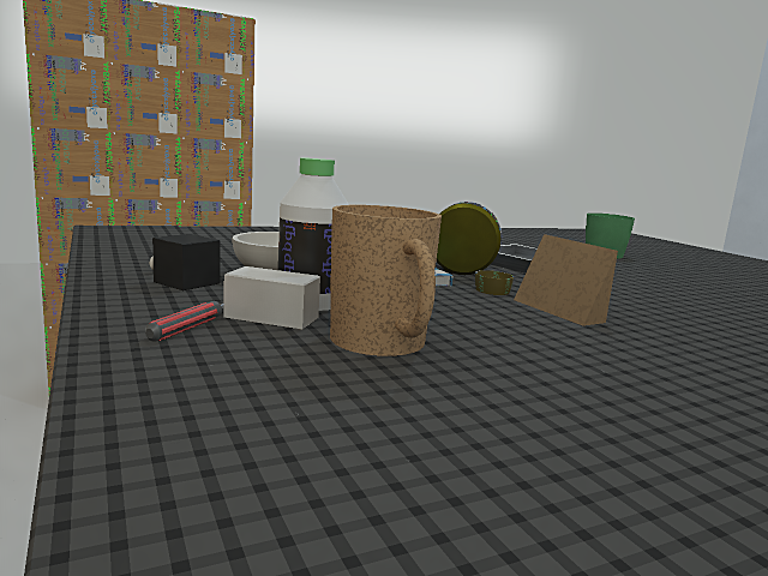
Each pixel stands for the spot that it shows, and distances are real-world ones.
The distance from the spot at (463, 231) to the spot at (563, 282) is 0.16 metres.
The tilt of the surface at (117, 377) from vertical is 90 degrees.
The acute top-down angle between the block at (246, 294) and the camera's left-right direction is 15 degrees.
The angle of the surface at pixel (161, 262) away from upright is 0 degrees.
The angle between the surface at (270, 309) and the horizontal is 90 degrees.
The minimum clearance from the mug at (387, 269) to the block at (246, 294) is 0.02 metres.
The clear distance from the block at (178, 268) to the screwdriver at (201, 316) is 0.06 metres.
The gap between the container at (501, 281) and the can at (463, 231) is 0.04 metres.
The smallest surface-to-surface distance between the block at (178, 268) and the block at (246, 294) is 0.08 metres.
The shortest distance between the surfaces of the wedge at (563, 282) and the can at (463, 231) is 0.08 metres.
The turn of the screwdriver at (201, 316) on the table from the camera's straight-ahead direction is 19 degrees.
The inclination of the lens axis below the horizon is 14 degrees.
